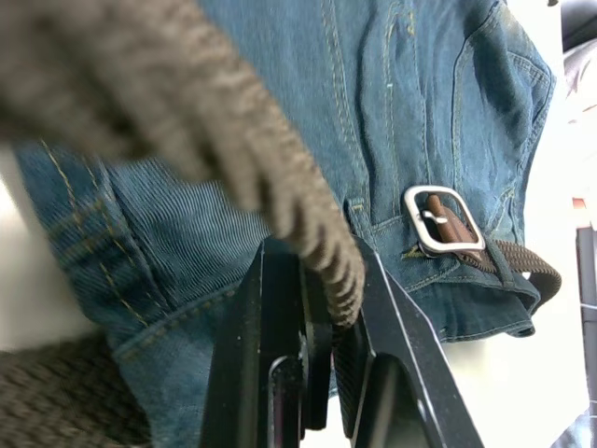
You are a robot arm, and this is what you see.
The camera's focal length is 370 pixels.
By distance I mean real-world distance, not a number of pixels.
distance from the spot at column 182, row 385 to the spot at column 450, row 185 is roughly 19 cm
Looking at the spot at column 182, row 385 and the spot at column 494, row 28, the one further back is the spot at column 494, row 28.
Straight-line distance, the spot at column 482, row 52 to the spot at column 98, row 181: 29 cm.
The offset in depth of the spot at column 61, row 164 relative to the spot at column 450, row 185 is -13 cm.
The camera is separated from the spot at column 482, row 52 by 28 cm.
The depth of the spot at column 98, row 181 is 10 cm.
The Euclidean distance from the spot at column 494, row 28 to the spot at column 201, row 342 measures 30 cm.
